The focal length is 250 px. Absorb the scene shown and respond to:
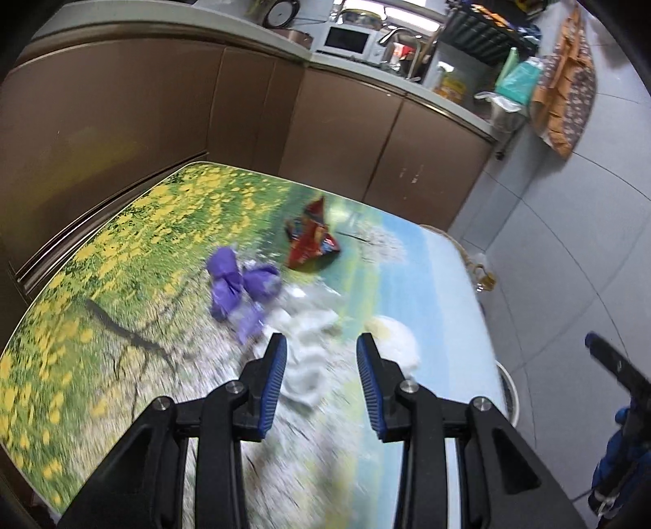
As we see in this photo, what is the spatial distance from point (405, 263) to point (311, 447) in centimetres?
29.2

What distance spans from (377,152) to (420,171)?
0.695 ft

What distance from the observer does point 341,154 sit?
1.058 meters

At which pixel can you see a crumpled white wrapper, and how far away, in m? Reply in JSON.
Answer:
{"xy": [309, 366], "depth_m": 0.194}

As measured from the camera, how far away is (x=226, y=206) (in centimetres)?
35.2

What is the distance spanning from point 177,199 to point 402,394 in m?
0.398

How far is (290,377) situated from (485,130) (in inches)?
45.88

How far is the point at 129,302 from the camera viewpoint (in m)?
0.195

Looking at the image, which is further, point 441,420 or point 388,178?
point 388,178

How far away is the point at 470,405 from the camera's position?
0.062m

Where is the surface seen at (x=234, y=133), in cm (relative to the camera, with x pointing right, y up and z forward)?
(-27.2, 43.6, 65.7)

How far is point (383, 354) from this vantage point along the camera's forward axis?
229mm

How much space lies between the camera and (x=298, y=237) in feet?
0.927

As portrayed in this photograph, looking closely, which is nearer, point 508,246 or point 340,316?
point 340,316

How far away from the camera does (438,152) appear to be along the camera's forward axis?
921 millimetres

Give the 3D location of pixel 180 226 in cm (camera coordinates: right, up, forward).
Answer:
(-19.1, 6.4, 29.4)

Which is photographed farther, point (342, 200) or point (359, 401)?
point (342, 200)

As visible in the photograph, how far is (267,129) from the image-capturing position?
2.775ft
